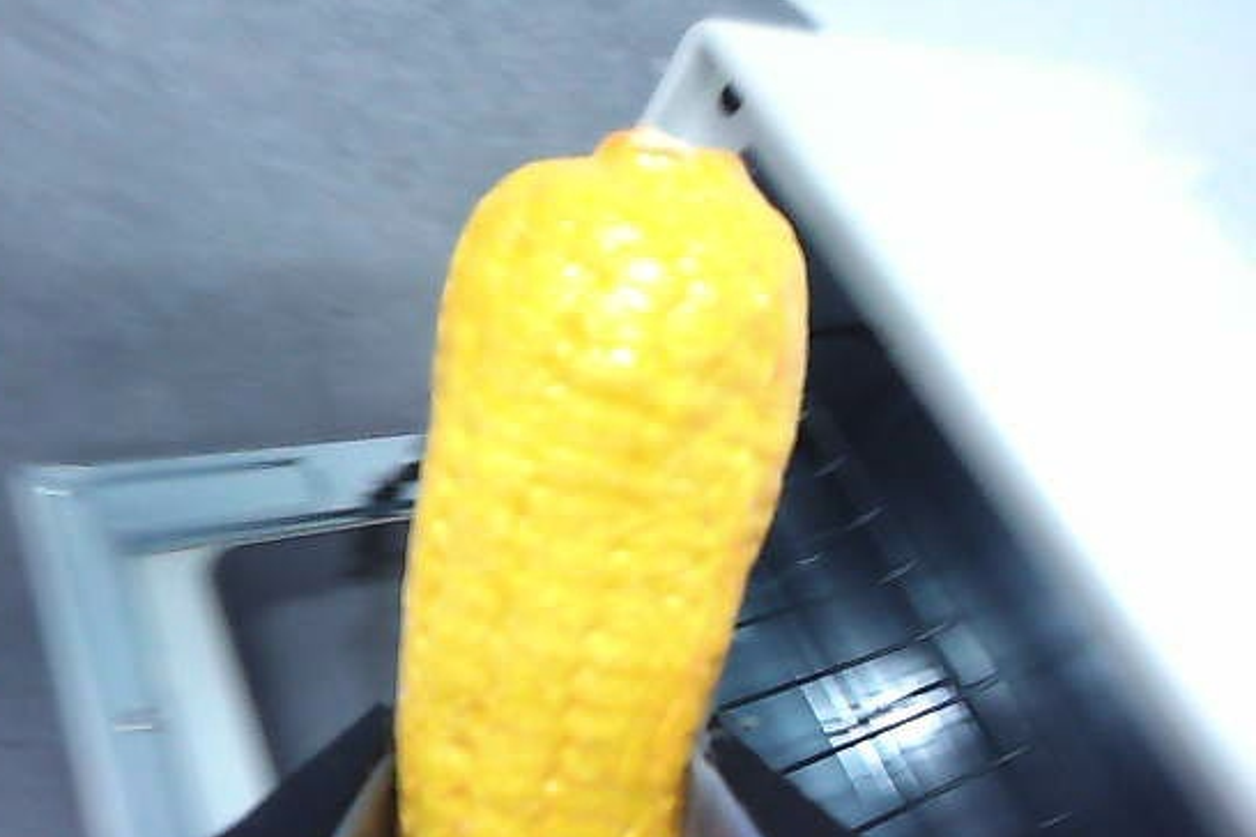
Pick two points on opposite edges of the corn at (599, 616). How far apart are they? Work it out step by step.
True size: about 3.4 cm
Opposite edges: (402, 591), (731, 634)
Size in the image = sqrt((731 - 402)^2 + (634 - 591)^2) = 332 px
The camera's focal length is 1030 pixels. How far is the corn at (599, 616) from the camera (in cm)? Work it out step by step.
Distance = focal length * true size / size in the image = 1030 * 3.4 / 332 = 10.5 cm
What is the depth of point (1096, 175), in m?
0.32
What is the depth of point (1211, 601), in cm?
21.4
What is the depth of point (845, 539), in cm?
40.5
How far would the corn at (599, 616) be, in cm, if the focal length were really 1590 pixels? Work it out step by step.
Distance = focal length * true size / size in the image = 1590 * 3.4 / 332 = 16.3 cm
